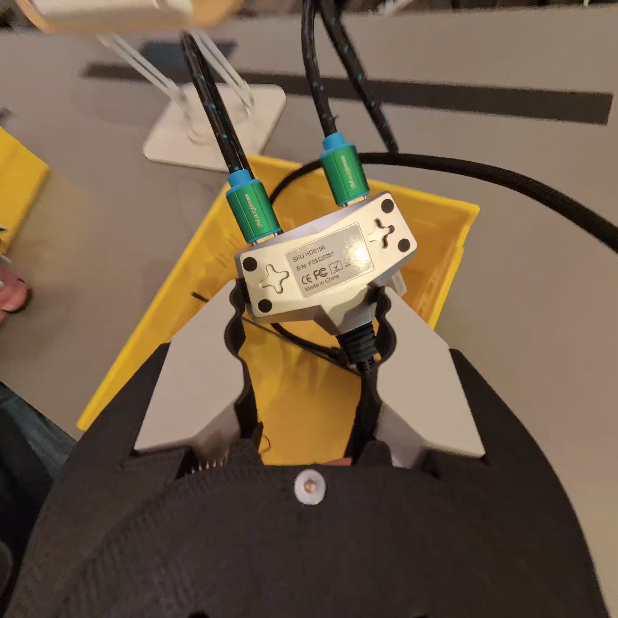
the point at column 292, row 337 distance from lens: 11.2 inches
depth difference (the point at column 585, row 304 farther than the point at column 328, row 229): 4.3 inches
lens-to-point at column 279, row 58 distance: 17.6 inches
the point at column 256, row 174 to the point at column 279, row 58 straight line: 13.7 inches
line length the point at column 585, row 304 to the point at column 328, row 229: 10.7 inches
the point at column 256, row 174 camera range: 10.3 inches
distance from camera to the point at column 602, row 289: 9.5 inches
